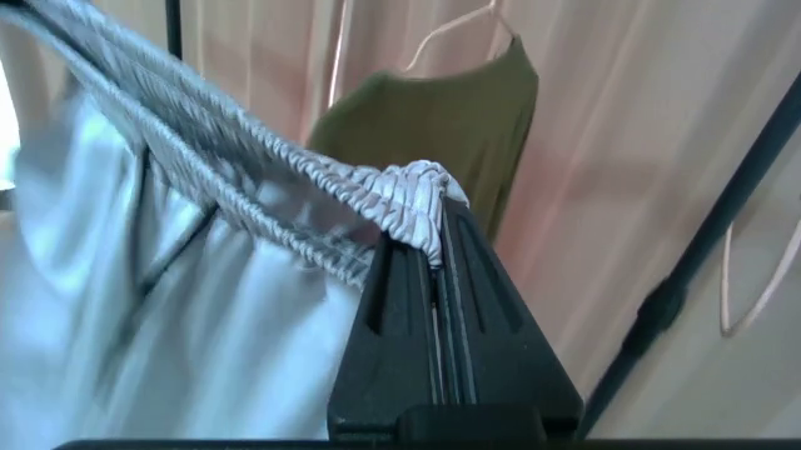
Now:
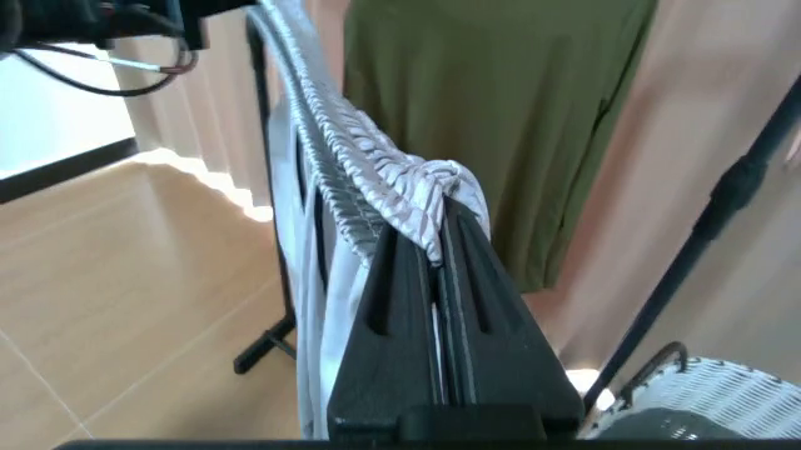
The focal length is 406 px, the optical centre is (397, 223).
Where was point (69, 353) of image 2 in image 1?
out of view
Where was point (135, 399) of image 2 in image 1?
out of view
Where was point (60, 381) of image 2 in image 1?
out of view
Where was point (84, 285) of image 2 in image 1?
out of view
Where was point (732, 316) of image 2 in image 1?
[656, 415]
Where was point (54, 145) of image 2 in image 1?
out of view
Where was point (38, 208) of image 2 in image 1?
out of view
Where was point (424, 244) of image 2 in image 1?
moved
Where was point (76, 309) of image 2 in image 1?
out of view
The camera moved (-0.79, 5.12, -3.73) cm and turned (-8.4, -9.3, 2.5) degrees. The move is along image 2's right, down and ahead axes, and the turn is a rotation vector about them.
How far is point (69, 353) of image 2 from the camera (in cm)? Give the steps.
Match in image 1: out of view, so can't triangulate
Depth by eye ≈ 102.8 cm
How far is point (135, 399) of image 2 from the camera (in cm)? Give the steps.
Match in image 1: out of view, so can't triangulate
Depth by eye ≈ 95.1 cm
